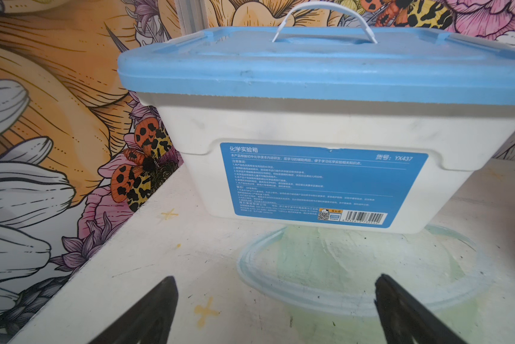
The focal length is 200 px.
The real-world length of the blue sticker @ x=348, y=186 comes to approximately 17.6 cm.
